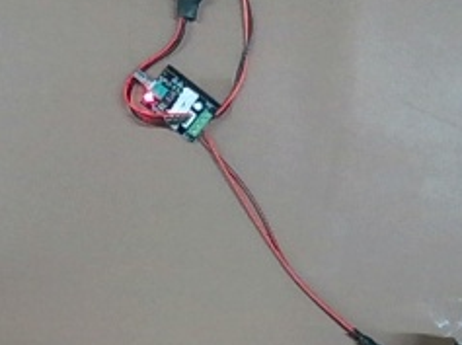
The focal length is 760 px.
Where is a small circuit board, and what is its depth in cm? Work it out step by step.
Pixel: (174, 96)
Opposite edges: (155, 82), (207, 126)
Size in pixels = sqrt((207 - 155)^2 + (126 - 82)^2) = 68 px
True size: about 4.9 cm
Depth = focal length * true size / size in pixels = 760 * 4.9 / 68 = 54.8 cm
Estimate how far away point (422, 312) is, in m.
0.587
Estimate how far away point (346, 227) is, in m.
0.577
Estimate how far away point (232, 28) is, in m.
0.555
